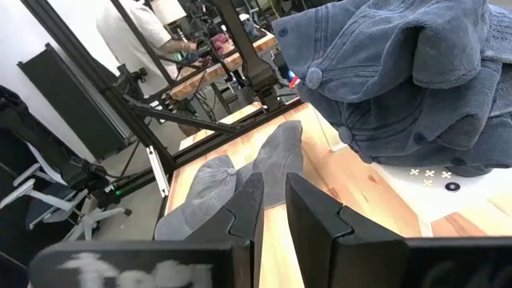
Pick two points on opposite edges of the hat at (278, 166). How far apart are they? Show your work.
Physical size: about 15.0 cm
Opposite edges: (277, 127), (279, 204)
Size in the image = sqrt((279 - 277)^2 + (204 - 127)^2) = 77 px
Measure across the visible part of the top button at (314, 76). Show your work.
Physical size: about 1.7 cm
Opposite edges: (314, 67), (314, 88)
Size in the image = 88 - 67 = 21 px
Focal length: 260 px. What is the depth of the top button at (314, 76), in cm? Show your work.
Depth = focal length * physical size / size in the image = 260 * 1.7 / 21 = 21.0 cm
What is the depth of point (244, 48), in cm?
65.5
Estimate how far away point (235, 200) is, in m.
0.078
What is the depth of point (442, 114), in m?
0.163
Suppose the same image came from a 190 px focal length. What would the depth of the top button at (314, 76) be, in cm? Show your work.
Depth = focal length * physical size / size in the image = 190 * 1.7 / 21 = 15.4 cm
